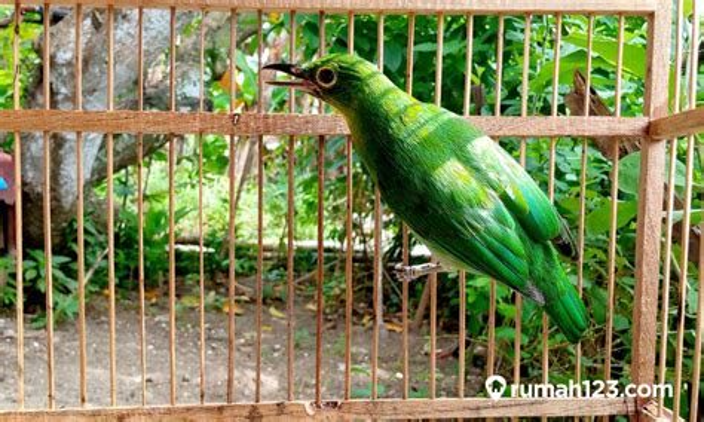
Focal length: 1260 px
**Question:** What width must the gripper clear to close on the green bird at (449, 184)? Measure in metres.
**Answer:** 0.08

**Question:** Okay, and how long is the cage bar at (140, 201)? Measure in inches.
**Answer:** 8

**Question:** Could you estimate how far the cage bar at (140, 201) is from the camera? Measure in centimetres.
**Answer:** 65

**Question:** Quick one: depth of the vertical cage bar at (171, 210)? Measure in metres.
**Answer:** 0.64

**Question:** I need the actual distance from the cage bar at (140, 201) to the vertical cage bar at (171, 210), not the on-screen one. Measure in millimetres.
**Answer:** 20

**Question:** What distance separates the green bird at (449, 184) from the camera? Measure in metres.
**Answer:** 0.61

